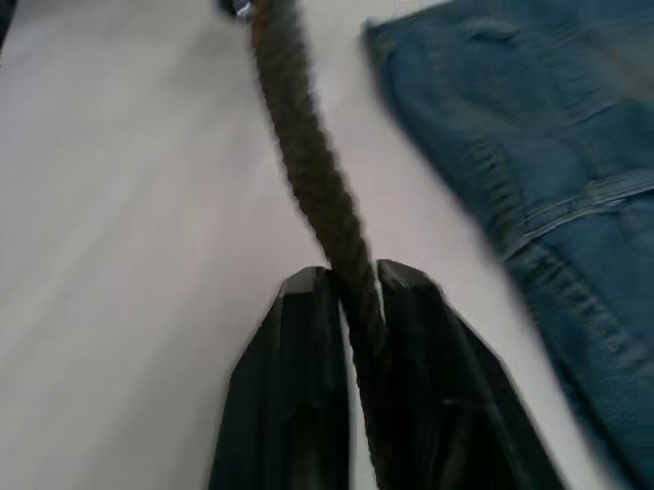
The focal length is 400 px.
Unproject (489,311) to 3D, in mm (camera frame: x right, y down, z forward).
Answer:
(76, 34, 184)

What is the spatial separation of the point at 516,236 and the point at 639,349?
7.0 centimetres

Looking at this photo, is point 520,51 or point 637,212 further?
point 520,51

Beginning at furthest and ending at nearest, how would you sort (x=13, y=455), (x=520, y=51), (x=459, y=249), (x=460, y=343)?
1. (x=520, y=51)
2. (x=459, y=249)
3. (x=13, y=455)
4. (x=460, y=343)

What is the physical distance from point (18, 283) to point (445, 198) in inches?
8.71

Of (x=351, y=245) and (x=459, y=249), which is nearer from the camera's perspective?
(x=351, y=245)

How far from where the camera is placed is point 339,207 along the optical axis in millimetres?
79

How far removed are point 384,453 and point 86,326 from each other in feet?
0.523

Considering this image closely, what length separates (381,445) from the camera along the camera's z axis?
71 millimetres

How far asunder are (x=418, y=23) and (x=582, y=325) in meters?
0.243

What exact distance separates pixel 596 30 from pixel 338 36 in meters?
0.200

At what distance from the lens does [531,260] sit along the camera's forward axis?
193 mm

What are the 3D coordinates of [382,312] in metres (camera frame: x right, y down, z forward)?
(0.011, 0.014, 0.076)

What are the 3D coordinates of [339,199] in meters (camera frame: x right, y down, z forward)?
(0.003, -0.008, 0.079)

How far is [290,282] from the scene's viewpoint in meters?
0.081

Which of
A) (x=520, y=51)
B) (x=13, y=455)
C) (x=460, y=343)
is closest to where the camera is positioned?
(x=460, y=343)

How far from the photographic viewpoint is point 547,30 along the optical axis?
29.9 cm

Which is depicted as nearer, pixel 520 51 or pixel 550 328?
pixel 550 328

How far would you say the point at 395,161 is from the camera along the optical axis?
234mm

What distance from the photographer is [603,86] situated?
0.266 meters

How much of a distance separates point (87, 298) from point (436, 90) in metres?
0.235

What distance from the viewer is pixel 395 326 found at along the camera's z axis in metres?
0.070

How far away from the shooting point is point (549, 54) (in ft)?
0.931
